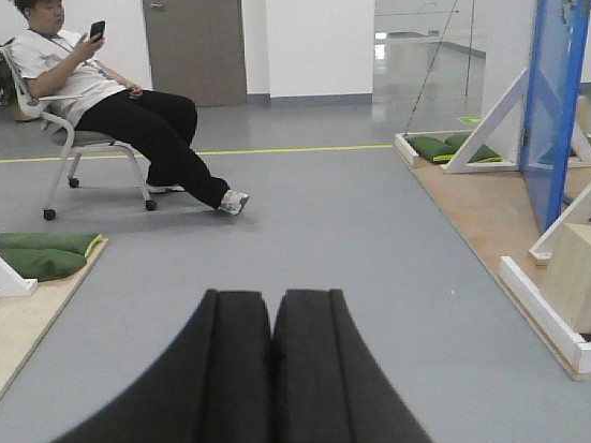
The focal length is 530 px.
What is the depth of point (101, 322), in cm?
176.0
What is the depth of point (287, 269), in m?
2.043
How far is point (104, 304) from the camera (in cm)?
186.6
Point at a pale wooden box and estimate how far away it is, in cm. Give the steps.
Location: (587, 252)
Opposite edges: (586, 225), (586, 333)
Size in the image = 333 - 225 = 108 px
Actual size ~ 29.7 cm
Distance = focal length * actual size / size in the image = 530 * 29.7 / 108 = 145.8 cm
